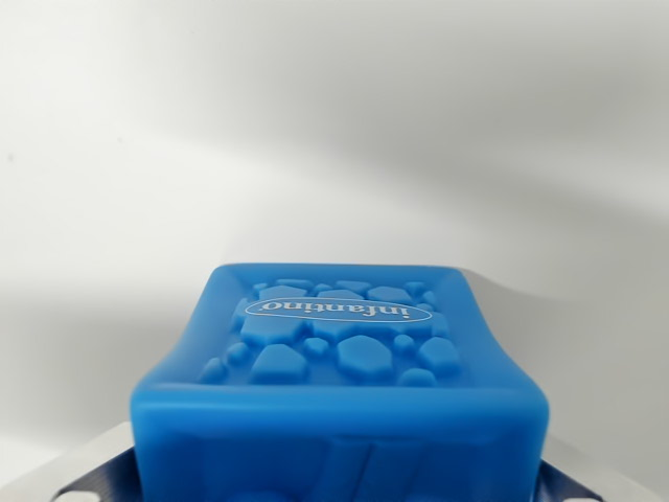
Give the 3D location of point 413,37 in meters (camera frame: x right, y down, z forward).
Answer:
(0.014, -0.042, 0.104)

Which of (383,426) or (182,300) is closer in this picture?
(383,426)

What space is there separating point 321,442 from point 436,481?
18mm

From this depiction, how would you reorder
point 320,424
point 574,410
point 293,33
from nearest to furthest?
1. point 320,424
2. point 293,33
3. point 574,410

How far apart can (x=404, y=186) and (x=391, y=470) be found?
0.193ft

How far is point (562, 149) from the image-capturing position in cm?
11.0

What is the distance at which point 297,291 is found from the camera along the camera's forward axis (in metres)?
0.102

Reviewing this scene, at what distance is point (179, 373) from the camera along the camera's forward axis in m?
0.078

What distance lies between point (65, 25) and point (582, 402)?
138 mm

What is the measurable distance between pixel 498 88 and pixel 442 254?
0.036m

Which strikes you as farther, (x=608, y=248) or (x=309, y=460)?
(x=608, y=248)

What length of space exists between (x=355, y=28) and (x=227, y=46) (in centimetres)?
2.6

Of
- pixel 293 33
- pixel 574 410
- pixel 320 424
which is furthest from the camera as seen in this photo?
pixel 574 410

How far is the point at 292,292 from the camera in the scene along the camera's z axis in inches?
4.01

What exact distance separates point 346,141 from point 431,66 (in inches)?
0.88

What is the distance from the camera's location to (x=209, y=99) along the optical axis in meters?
0.108

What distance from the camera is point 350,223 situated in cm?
11.5

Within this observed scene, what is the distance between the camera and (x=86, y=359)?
0.124m

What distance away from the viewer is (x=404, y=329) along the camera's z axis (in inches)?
3.50

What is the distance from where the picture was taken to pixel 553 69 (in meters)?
0.106

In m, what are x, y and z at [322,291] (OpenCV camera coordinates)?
(-0.004, 0.007, 0.103)

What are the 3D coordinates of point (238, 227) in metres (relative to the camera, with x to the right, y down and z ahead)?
(-0.022, -0.006, 0.115)
